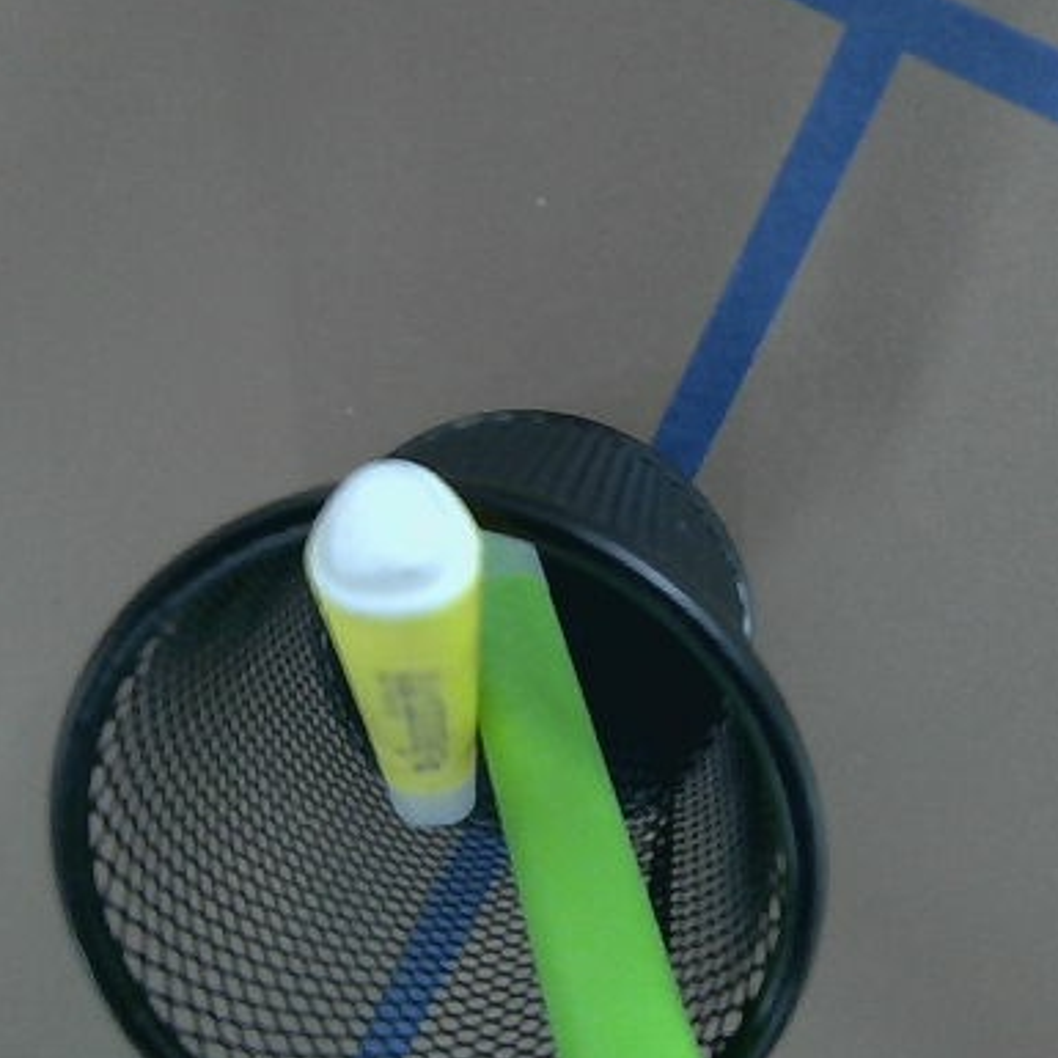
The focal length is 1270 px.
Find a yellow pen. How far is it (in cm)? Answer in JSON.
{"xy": [402, 655], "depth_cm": 12.8}
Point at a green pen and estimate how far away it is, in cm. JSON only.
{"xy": [592, 927], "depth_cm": 13.8}
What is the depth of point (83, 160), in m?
0.23
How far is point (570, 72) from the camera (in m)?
0.21
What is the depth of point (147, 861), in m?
0.17
